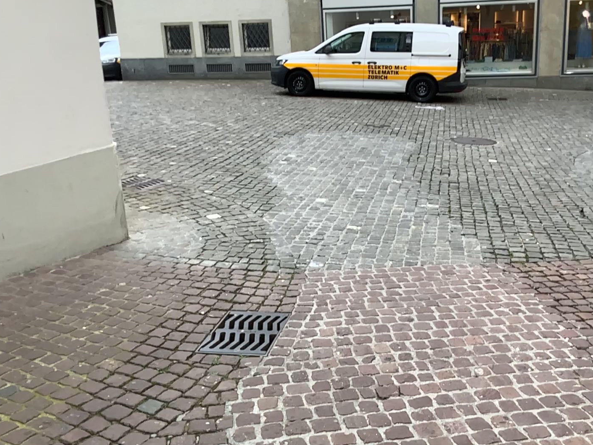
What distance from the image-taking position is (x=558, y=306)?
162 inches

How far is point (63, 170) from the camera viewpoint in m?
4.78

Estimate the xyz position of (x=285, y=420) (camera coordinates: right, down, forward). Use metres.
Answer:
(-0.04, 0.84, 2.91)

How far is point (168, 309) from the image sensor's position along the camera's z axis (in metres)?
4.18

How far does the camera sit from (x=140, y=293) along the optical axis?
4425 millimetres

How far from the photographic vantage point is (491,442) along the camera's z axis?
2678 mm

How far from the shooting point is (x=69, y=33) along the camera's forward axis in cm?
478

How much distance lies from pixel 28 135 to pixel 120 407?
2.26 meters

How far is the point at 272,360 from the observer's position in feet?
11.5

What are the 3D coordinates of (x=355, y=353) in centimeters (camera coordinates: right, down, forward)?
(31, 68, 352)

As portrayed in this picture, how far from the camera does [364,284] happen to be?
4.55 m

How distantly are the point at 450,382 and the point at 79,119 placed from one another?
3211 mm

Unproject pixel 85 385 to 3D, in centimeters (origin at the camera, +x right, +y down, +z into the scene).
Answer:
(-99, 76, 326)

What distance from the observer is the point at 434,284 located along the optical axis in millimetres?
4531
